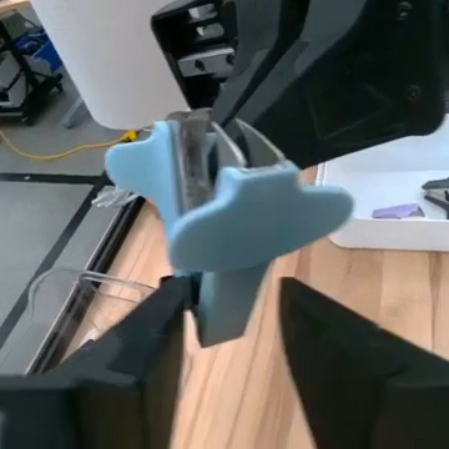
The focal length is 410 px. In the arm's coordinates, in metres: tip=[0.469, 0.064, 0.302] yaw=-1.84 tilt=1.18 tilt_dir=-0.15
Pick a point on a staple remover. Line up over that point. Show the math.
Staple remover: at (213, 206)
Spot straight below the gripper: (234, 298)
Gap right in the picture ≈ 0.004 m
Gap up in the picture ≈ -0.008 m (as if seen from straight overhead; perspective puts the point's pixel above the landing spot)
Picture right, in the arm's axes = (cos(yaw), sin(yaw)) = (cos(-1.84), sin(-1.84)) = (-0.266, -0.964)
Picture up, in the arm's axes = (-sin(yaw), cos(yaw)) = (0.964, -0.266)
Move = gap right · picture right + gap up · picture up = 0.004 · (-0.266, -0.964) + (-0.008) · (0.964, -0.266) = (-0.009, -0.002) m
Goal = tip + move = (0.469, 0.064) + (-0.009, -0.002) = (0.460, 0.062) m
Length of the move = √((-0.009)² + (-0.002)²) = 0.009 m
Lined up before the move (within 0.02 m)? 0.009 < 0.02, so yes
